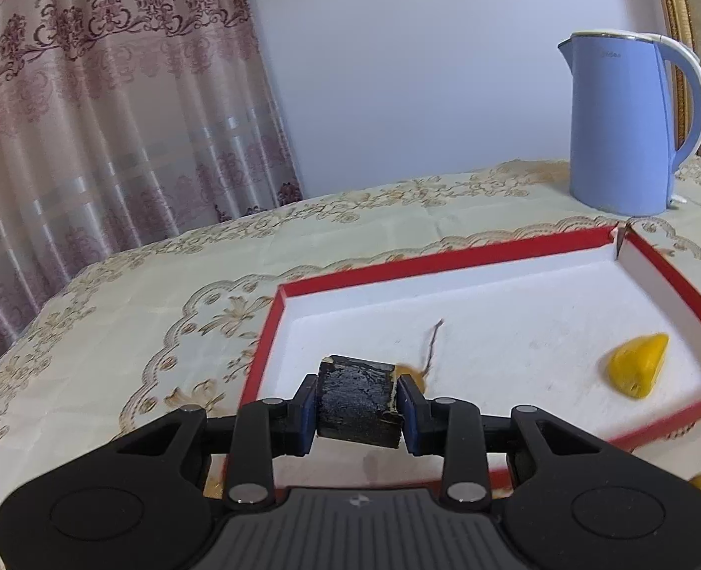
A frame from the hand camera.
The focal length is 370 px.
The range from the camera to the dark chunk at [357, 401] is 12.8 centimeters.
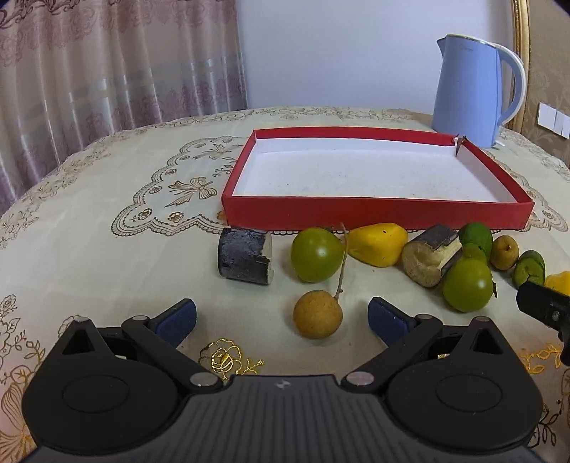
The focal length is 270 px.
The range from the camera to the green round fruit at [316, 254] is 16.4 centimeters.
